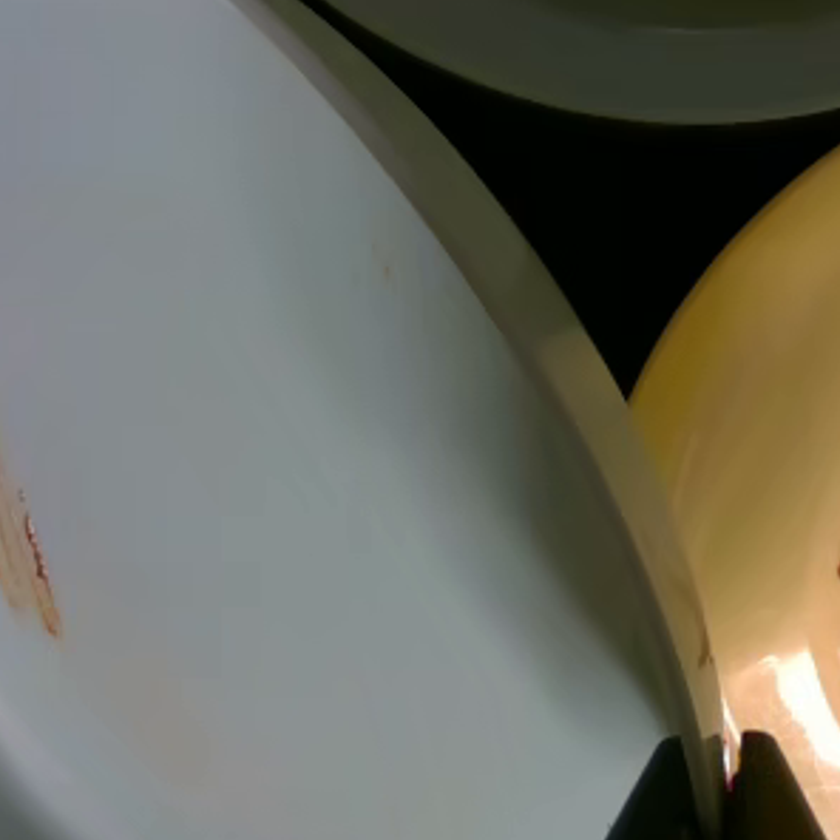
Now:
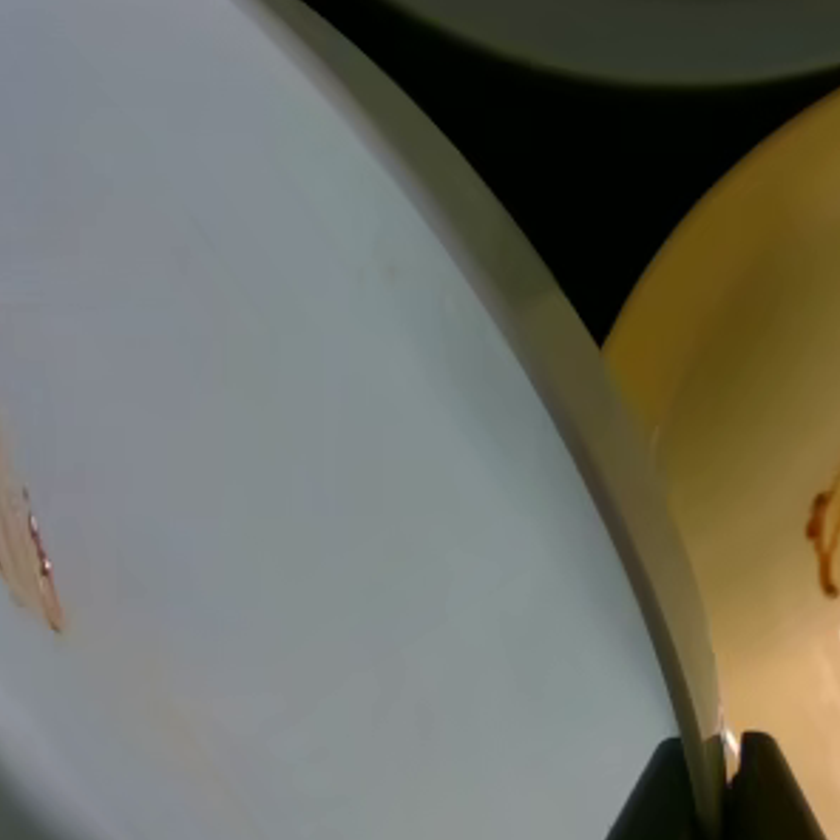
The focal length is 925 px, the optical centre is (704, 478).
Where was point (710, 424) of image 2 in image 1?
[735, 468]
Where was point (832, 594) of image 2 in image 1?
out of view
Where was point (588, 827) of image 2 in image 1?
out of view
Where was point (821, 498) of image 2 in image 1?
out of view
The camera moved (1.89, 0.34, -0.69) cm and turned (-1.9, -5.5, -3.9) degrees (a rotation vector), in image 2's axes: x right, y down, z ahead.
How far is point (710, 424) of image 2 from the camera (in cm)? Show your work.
Match in image 1: (735, 468)
Lens distortion: small
Corrected for the turn = (735, 468) rotated by (1.9, 5.5, 3.9) degrees = (826, 442)
Disparity in x = 826 - 710 = 116 px
Pixels from centre = 826 - 704 = 122 px
Depth = (focal length · move right - pixels from centre · move ahead) / disparity = (925 · 1.89 - 122 · (-0.69)) / 116 = (1748.25 - (-84.18)) / 116 = 1832.43 / 116 = 15.8 cm
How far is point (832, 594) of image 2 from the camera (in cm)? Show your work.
Match in image 1: out of view, so can't triangulate
Depth ≈ 16.3 cm
